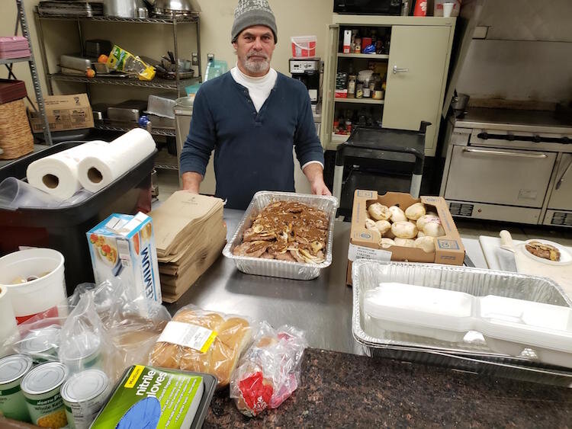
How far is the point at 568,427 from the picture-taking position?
2.43 ft

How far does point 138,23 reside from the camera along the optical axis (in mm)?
3916

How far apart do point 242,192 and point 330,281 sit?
0.96 m

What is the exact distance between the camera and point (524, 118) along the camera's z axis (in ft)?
11.0

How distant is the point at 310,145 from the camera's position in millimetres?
2094

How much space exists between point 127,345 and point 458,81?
12.2 ft

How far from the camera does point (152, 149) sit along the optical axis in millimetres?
1208

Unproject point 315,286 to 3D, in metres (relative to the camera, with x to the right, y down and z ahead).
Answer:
(0.09, 0.21, 1.18)

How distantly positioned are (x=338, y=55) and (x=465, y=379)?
118 inches

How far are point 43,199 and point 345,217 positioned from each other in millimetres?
1804

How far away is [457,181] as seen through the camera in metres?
3.38

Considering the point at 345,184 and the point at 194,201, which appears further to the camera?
the point at 345,184

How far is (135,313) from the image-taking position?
2.90 ft

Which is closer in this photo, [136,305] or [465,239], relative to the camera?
[136,305]

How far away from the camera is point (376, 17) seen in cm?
313

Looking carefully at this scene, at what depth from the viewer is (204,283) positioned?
1.18 metres

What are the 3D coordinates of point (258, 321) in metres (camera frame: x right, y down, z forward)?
(-0.07, 0.26, 0.98)

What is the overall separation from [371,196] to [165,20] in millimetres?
2903

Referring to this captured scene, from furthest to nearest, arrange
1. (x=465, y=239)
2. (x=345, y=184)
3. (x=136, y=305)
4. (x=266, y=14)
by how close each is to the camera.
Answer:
(x=345, y=184), (x=266, y=14), (x=465, y=239), (x=136, y=305)

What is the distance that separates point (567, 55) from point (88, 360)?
4230 millimetres

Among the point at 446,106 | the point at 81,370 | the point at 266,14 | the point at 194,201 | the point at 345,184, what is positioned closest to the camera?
the point at 81,370

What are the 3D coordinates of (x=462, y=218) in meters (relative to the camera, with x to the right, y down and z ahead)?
(1.59, 0.03, 3.63)
